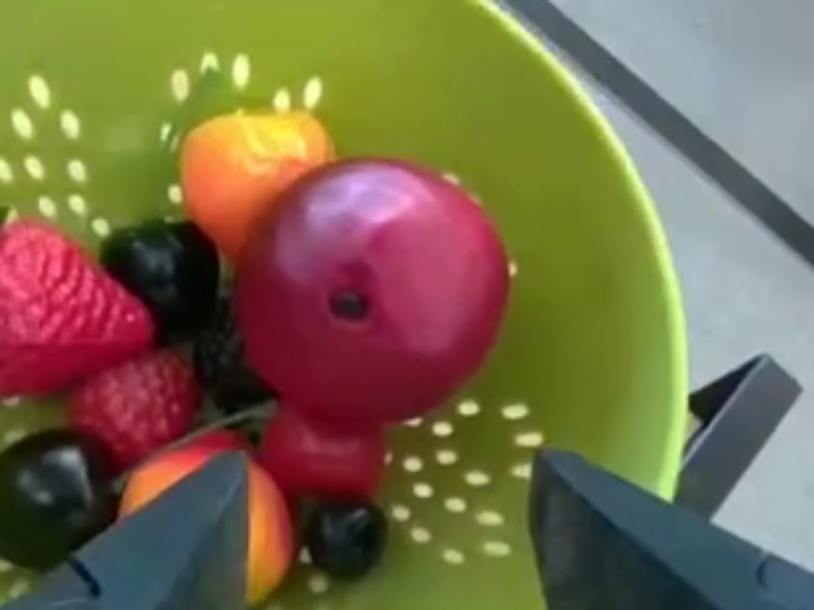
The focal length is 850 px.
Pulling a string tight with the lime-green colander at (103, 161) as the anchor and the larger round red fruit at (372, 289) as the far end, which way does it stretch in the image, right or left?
right

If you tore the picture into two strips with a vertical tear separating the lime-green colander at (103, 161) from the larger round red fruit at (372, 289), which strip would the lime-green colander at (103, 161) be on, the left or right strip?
left

